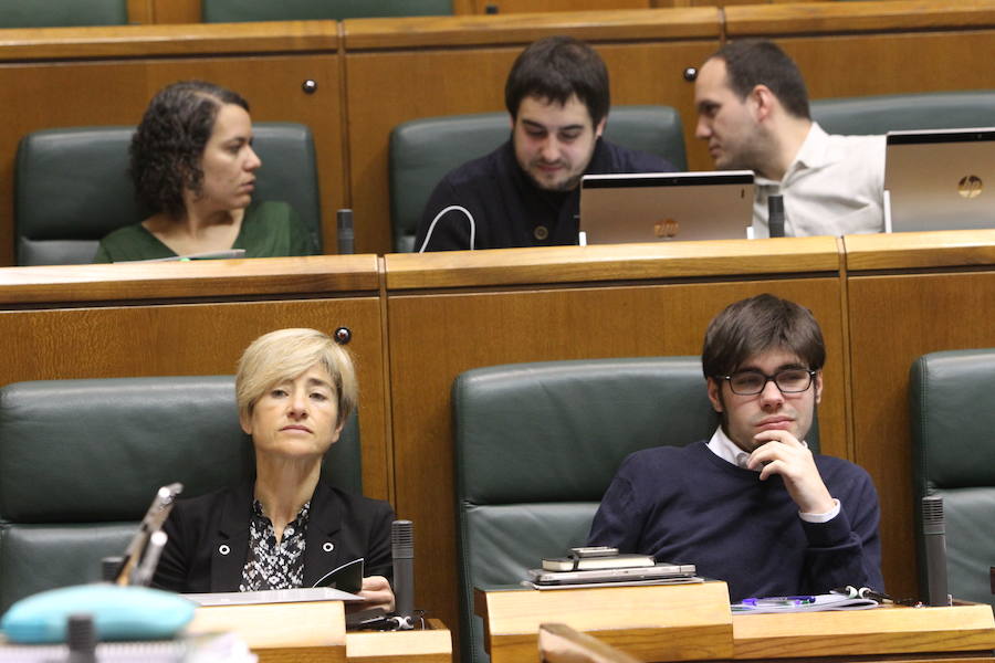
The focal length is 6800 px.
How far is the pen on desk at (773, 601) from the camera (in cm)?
906.9
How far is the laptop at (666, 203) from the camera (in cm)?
969.8
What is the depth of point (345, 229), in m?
9.78
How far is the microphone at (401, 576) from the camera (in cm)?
909.4
